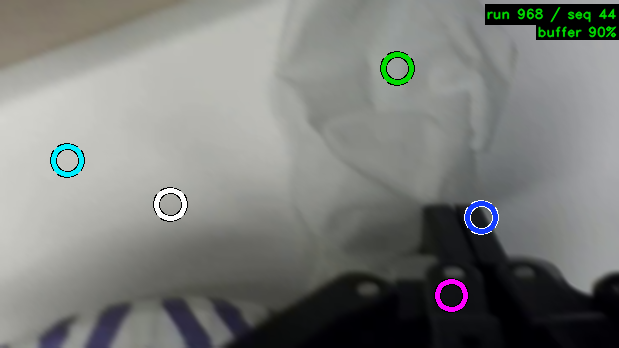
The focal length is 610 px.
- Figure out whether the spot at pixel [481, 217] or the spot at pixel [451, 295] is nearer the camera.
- The spot at pixel [451, 295].
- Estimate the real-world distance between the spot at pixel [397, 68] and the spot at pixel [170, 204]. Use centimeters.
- 7.7 centimeters.
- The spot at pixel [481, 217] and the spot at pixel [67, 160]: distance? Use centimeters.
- 11.2 centimeters.
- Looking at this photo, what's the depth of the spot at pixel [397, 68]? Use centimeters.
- 18.2 centimeters.
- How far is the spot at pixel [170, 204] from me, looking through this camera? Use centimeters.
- 17.7 centimeters.
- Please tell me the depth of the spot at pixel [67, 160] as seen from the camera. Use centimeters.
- 17.1 centimeters.
